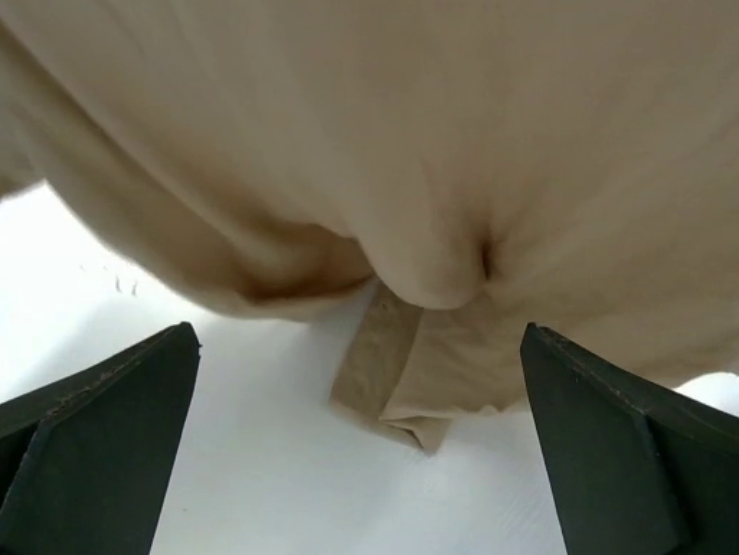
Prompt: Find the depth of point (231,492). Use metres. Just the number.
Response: 0.422

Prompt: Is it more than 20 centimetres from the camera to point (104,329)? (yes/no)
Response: Yes.

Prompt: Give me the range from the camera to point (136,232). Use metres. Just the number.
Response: 0.274

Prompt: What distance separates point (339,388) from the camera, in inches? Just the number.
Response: 17.6

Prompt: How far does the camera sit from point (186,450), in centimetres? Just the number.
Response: 43.8

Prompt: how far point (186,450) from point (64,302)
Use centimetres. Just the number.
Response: 18.2

